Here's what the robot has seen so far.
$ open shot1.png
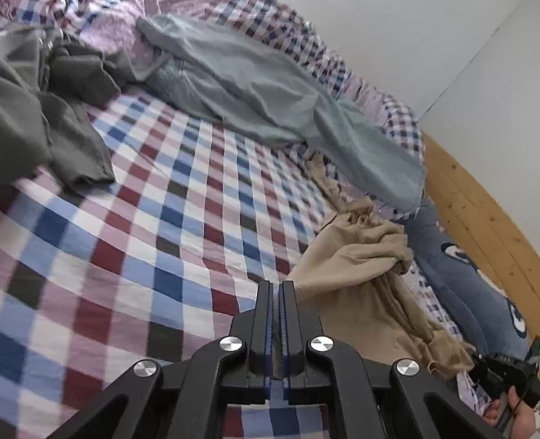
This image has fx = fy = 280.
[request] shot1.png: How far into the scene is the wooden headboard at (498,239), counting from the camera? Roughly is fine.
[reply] Around 86 centimetres.
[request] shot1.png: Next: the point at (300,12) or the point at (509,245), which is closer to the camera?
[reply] The point at (509,245).
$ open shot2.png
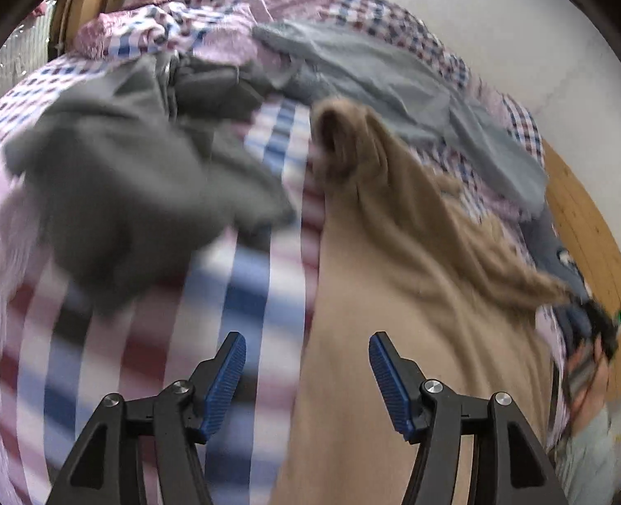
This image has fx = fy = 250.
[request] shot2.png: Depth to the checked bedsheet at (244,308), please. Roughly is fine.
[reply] Around 14 centimetres.
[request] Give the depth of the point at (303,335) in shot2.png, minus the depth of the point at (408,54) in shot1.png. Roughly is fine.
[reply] -104 centimetres.
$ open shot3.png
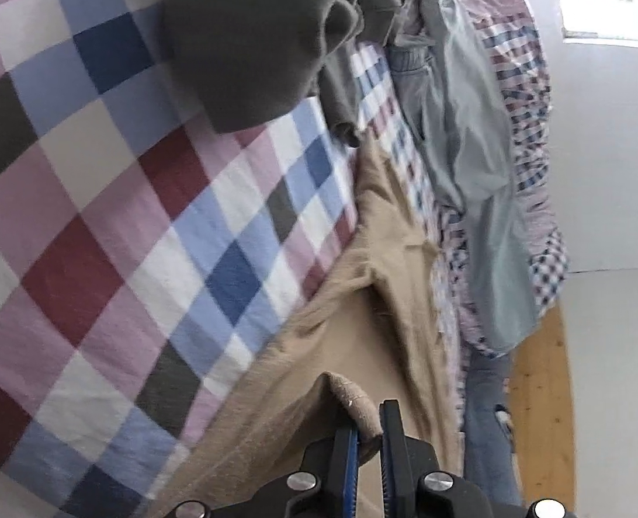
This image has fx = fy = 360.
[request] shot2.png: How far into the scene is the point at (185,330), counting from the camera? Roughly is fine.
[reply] Around 12 centimetres.
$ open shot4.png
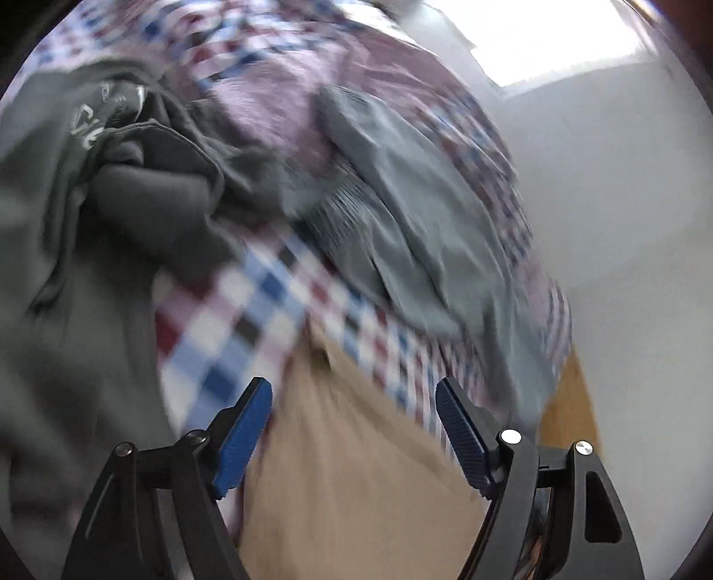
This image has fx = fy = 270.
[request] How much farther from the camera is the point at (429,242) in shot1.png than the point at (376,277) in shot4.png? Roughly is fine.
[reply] 52 centimetres.
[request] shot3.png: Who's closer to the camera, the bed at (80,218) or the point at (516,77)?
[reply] The bed at (80,218).
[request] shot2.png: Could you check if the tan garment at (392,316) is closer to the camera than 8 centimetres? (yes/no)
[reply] No.
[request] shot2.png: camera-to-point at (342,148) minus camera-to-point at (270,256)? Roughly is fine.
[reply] Around 5 centimetres.
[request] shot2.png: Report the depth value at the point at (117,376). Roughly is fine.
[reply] Around 9 centimetres.
